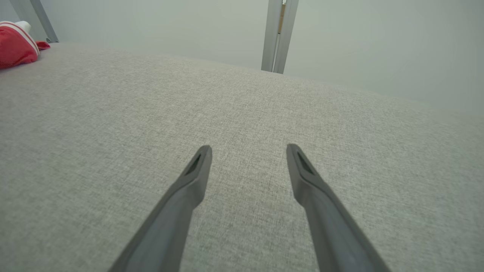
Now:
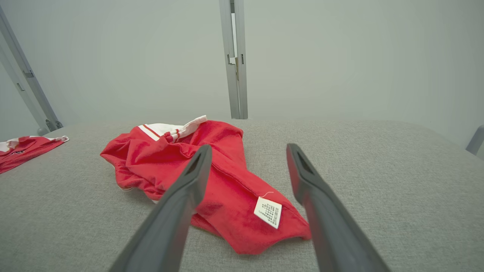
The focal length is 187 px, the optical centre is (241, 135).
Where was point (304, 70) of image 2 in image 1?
[386, 17]
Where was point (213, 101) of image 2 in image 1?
[241, 44]
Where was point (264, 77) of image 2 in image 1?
[322, 18]
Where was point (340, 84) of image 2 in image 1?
[432, 51]
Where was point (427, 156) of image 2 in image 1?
out of view
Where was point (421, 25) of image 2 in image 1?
out of view
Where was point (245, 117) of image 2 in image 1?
[280, 74]
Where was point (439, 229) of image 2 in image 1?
out of view
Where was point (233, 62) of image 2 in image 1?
out of view
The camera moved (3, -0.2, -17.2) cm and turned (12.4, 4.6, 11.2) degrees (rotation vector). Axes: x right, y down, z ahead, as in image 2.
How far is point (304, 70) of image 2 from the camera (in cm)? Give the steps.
Match in image 1: (386, 17)
Lens distortion: too large to triangulate
Estimated depth ≈ 69.3 cm
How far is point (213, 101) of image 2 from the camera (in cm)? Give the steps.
Match in image 1: (241, 44)
Lens distortion: small
Corrected for the turn = (241, 44) rotated by (-12.4, -4.6, -11.2) degrees = (214, 92)
Disparity in y = 92 − 101 = -9 px, too small to triangulate
Estimated depth ≈ 80.4 cm
